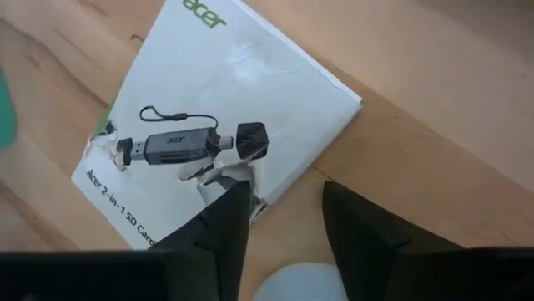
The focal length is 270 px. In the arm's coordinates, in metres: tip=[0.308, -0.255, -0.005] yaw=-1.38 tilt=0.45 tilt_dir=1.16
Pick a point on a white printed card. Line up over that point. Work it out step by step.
White printed card: pixel (225, 125)
Going straight down, the gripper lands at: (293, 193)
Gap right in the image ≈ -0.022 m
Gap up in the image ≈ 0.028 m
Image right, in the arm's axes = (cos(yaw), sin(yaw)) = (cos(-1.38), sin(-1.38)) = (0.190, -0.982)
Image up, in the arm's axes = (-sin(yaw), cos(yaw)) = (0.982, 0.190)
Move = gap right * image right + gap up * image up = -0.022 * (0.190, -0.982) + 0.028 * (0.982, 0.190) = (0.023, 0.027) m
New position = tip + move = (0.308, -0.255) + (0.023, 0.027) = (0.331, -0.228) m
Distance to move = sqrt(0.023^2 + 0.027^2) = 0.035 m
Lined up already (within 0.02 m)? 0.035 >= 0.02, so no
